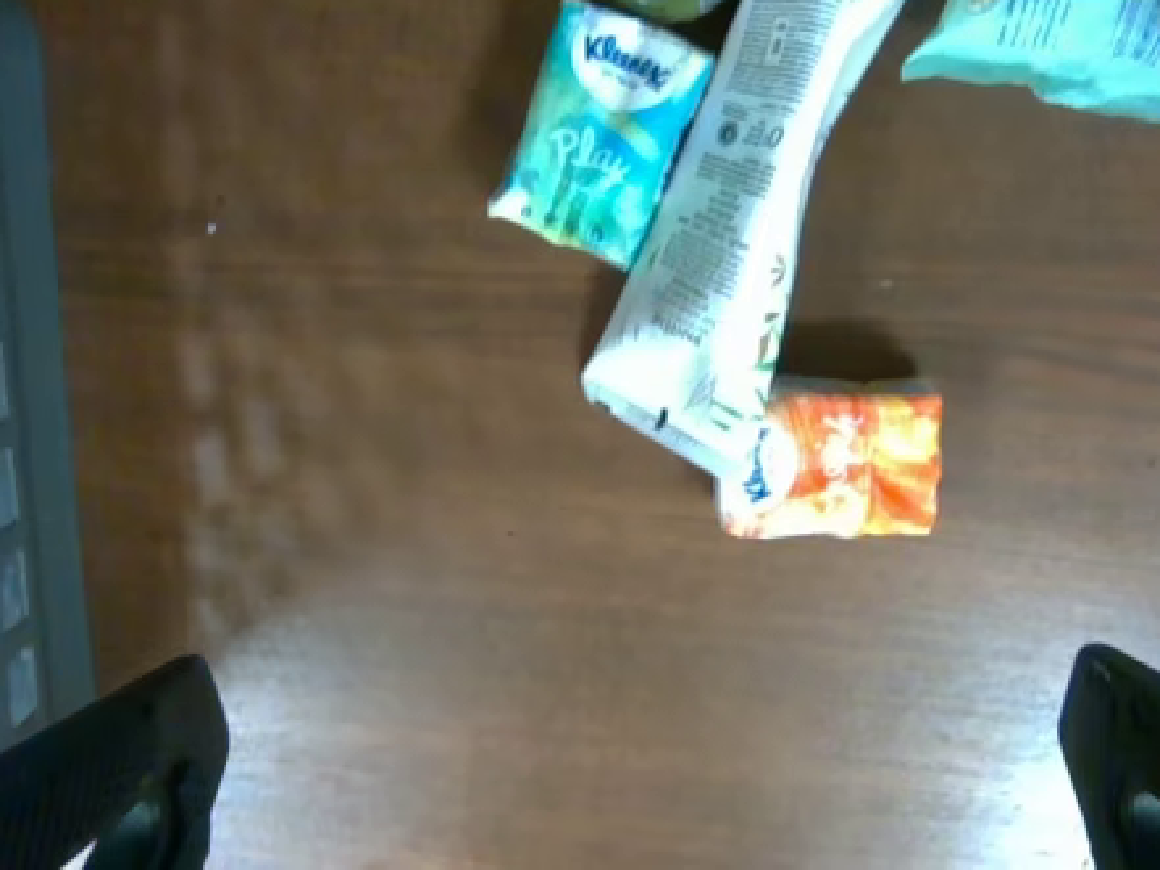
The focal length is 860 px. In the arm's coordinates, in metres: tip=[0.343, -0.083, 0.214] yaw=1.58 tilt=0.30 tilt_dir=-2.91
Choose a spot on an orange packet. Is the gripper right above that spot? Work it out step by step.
Orange packet: at (840, 461)
Spot straight below the gripper: (686, 410)
Error right in the image ≈ 0.052 m
Error up in the image ≈ -0.017 m
Image right, in the arm's axes = (cos(yaw), sin(yaw)) = (cos(1.58), sin(1.58)) = (-0.009, 1.000)
Image up, in the arm's axes = (-sin(yaw), cos(yaw)) = (-1.000, -0.009)
Move = error right · image right + error up · image up = 0.052 · (-0.009, 1.000) + (-0.017) · (-1.000, -0.009) = (0.017, 0.052) m
Goal = tip + move = (0.343, -0.083) + (0.017, 0.052) = (0.360, -0.031) m
Length of the move = √(0.017² + 0.052²) = 0.055 m
Lined up (within 0.02 m)? 0.055 ≥ 0.02, so no
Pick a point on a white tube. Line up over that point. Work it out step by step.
White tube: at (743, 214)
Spot straight below the gripper: (686, 410)
Error right in the image ≈ 0.016 m
Error up in the image ≈ 0.063 m
Image right, in the arm's axes = (cos(yaw), sin(yaw)) = (cos(1.58), sin(1.58)) = (-0.009, 1.000)
Image up, in the arm's axes = (-sin(yaw), cos(yaw)) = (-1.000, -0.009)
Move = error right · image right + error up · image up = 0.016 · (-0.009, 1.000) + 0.063 · (-1.000, -0.009) = (-0.063, 0.015) m
Goal = tip + move = (0.343, -0.083) + (-0.063, 0.015) = (0.280, -0.068) m
Length of the move = √((-0.063)² + 0.015²) = 0.065 m
Lined up already (within 0.02 m)? 0.065 ≥ 0.02, so no
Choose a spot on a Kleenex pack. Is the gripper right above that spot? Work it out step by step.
Kleenex pack: at (603, 127)
Spot straight below the gripper: (686, 410)
Error right in the image ≈ -0.028 m
Error up in the image ≈ 0.089 m
Image right, in the arm's axes = (cos(yaw), sin(yaw)) = (cos(1.58), sin(1.58)) = (-0.009, 1.000)
Image up, in the arm's axes = (-sin(yaw), cos(yaw)) = (-1.000, -0.009)
Move = error right · image right + error up · image up = -0.028 · (-0.009, 1.000) + 0.089 · (-1.000, -0.009) = (-0.089, -0.029) m
Goal = tip + move = (0.343, -0.083) + (-0.089, -0.029) = (0.254, -0.112) m
Length of the move = √((-0.089)² + (-0.029)²) = 0.094 m
Lined up (within 0.02 m)? 0.094 ≥ 0.02, so no
